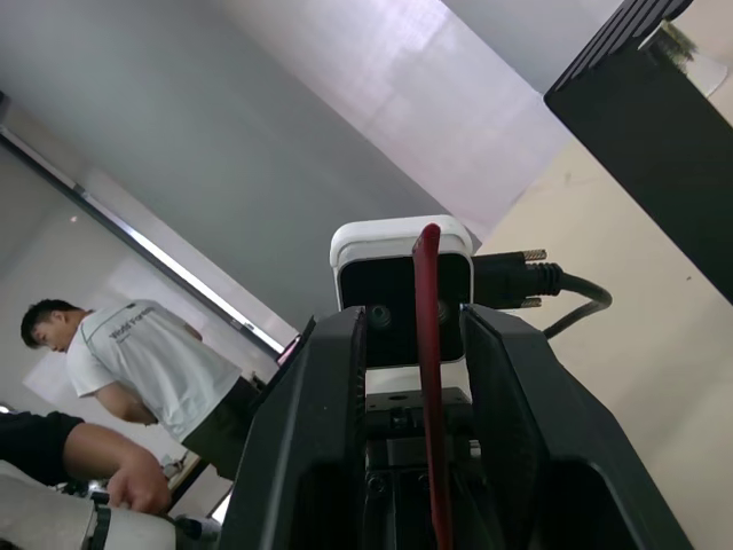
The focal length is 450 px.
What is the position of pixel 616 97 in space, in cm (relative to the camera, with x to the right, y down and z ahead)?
(9.1, -6.4, 16.3)

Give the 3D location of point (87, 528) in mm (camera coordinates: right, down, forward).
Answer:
(-185, 169, 294)

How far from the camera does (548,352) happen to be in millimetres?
70

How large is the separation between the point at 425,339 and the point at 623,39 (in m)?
0.136

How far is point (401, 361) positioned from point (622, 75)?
0.129m

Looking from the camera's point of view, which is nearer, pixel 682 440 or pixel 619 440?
pixel 619 440

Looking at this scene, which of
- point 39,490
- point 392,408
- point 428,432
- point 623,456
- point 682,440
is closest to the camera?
point 623,456

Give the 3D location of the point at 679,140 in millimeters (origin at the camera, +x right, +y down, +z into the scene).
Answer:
(118, -50, 168)

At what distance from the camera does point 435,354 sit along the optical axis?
0.295ft

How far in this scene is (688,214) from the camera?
6.92 inches

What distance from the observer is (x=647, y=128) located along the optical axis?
16.6 cm

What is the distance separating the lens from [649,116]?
0.165 m

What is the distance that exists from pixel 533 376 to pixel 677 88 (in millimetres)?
156

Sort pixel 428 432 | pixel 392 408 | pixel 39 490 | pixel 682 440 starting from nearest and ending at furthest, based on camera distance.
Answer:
1. pixel 428 432
2. pixel 392 408
3. pixel 682 440
4. pixel 39 490

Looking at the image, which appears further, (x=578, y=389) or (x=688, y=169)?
(x=688, y=169)

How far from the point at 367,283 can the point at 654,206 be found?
12.1 centimetres

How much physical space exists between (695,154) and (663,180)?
15mm

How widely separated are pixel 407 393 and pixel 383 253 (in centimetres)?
5.0

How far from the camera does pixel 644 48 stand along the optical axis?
153mm

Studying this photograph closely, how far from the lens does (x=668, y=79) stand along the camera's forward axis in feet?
0.531

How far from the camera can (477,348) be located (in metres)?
0.086

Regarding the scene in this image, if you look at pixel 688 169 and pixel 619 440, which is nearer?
pixel 619 440

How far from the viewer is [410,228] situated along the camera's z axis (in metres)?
0.145
